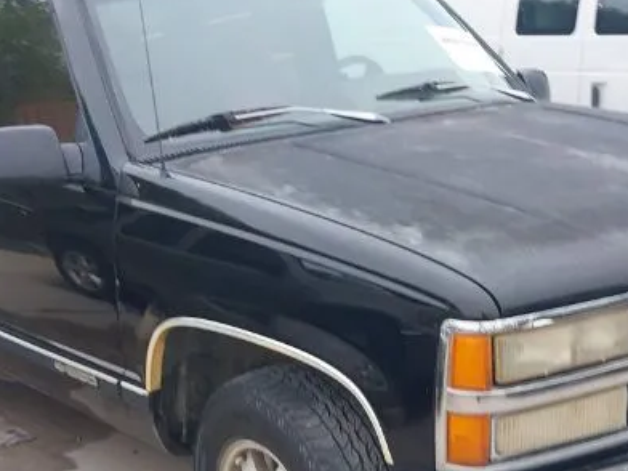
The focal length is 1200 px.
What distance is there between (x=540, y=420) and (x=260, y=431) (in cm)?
77

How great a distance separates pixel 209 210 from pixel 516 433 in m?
1.04

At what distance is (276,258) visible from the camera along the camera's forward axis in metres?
2.98

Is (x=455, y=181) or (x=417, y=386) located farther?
(x=455, y=181)

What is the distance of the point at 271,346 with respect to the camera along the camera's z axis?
3036mm

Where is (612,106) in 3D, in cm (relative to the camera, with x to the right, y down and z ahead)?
(164, -71, 662)

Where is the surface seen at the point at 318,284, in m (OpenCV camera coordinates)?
(0.01, 0.12, 2.87)

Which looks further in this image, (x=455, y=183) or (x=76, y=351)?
(x=76, y=351)

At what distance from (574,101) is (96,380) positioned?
3941mm

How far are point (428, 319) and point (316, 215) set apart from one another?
0.48 metres

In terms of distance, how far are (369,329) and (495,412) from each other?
1.16ft

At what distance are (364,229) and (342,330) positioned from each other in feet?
0.81

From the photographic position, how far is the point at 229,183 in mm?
3277

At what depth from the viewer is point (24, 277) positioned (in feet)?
13.3

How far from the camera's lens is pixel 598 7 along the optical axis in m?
6.70

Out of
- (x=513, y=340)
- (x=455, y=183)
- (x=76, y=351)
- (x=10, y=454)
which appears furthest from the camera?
(x=10, y=454)

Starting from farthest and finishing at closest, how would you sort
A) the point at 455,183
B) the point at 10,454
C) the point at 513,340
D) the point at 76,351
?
the point at 10,454 → the point at 76,351 → the point at 455,183 → the point at 513,340

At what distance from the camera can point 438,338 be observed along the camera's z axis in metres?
2.63

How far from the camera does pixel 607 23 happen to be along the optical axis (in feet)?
21.8

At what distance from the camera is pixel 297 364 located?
3.11 meters

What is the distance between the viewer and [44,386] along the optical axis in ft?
13.9

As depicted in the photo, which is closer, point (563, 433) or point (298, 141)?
point (563, 433)

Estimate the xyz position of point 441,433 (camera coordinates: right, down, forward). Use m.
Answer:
(0.29, 0.45, 2.68)
